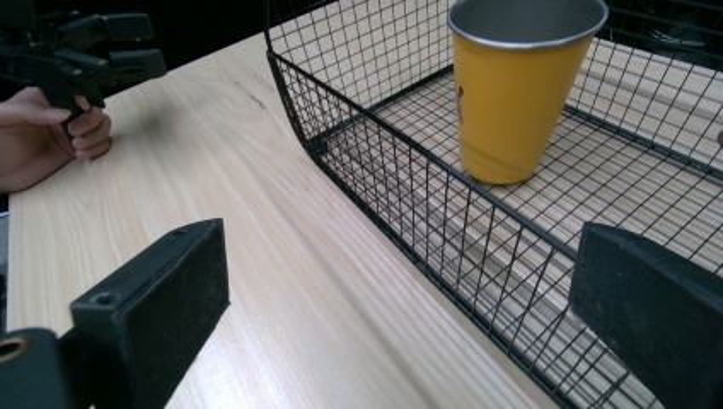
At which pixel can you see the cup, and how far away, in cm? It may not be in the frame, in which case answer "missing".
519,94, 20.8 cm
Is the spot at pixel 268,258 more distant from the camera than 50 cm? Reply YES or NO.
NO
